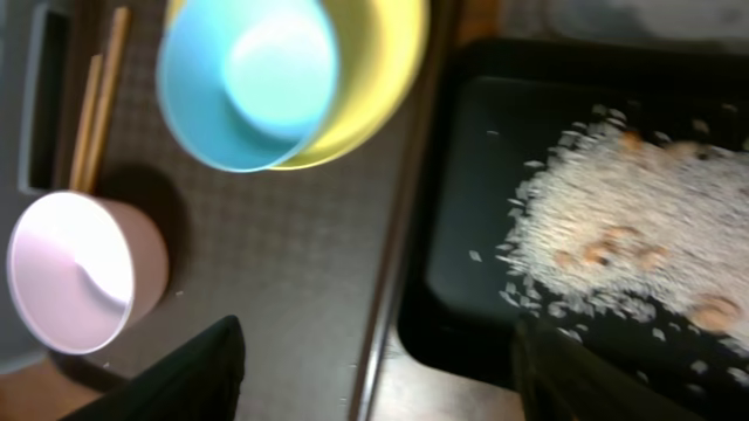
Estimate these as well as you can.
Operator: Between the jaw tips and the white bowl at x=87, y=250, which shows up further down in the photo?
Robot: The jaw tips
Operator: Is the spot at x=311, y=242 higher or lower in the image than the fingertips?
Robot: Higher
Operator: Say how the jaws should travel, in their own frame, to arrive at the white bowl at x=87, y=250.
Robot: 24.5 cm left, then 9.6 cm down, then 20.6 cm forward
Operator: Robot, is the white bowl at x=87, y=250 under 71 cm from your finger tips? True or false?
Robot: True
